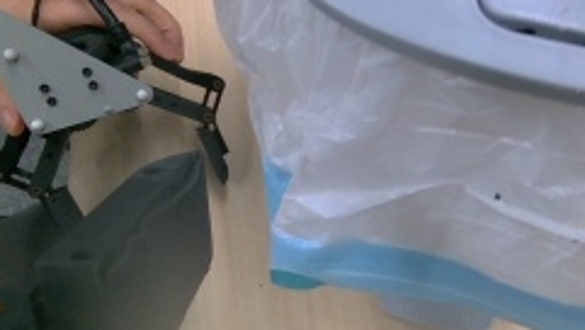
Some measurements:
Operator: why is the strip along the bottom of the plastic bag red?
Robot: it's not red, it's blue
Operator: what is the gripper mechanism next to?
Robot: it's next to a whitish plastic bag.
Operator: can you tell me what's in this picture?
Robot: a hand is by a black and grey gripper mechanism on a light wooden surface, next to a whitish plastic bag with a blue edge and a grey plastic object.
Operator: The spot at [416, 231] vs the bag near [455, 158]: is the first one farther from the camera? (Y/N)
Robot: Y.
